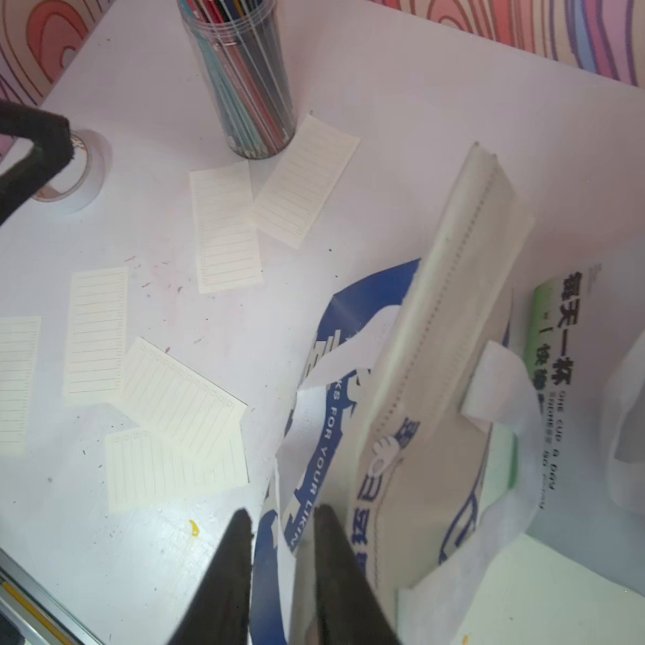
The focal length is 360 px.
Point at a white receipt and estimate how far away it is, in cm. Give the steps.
Location: (223, 193)
Endpoints: (216, 168), (231, 288)
Apparent span = √((231 - 216)² + (288 - 168)²) = 121 px
Actual span ≈ 13.9 cm
Distance = focal length × actual span / apparent span = 360 × 13.9 / 121 = 41.4 cm
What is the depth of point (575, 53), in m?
0.41
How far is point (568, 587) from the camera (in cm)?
29.3
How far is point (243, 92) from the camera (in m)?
0.34
